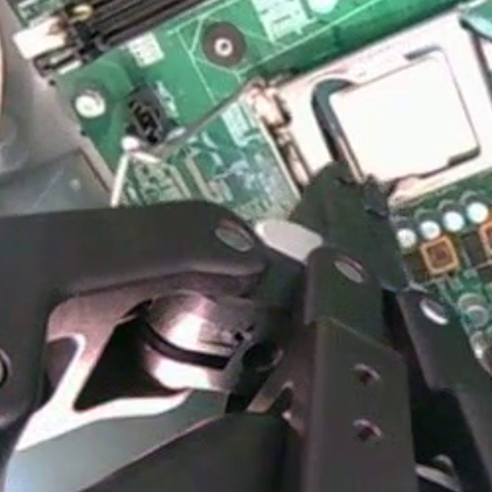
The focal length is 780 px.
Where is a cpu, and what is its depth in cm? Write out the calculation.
Pixel: (414, 117)
Opposite edges: (343, 148), (462, 101)
Size in the image = √((462 − 343)² + (148 − 101)²) = 128 px
True size ≈ 3.6 cm
Distance from the camera = focal length × true size / size in the image = 780 × 3.6 / 128 = 21.9 cm
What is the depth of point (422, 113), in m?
0.22
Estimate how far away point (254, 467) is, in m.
0.08
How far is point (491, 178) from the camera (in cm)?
23.2
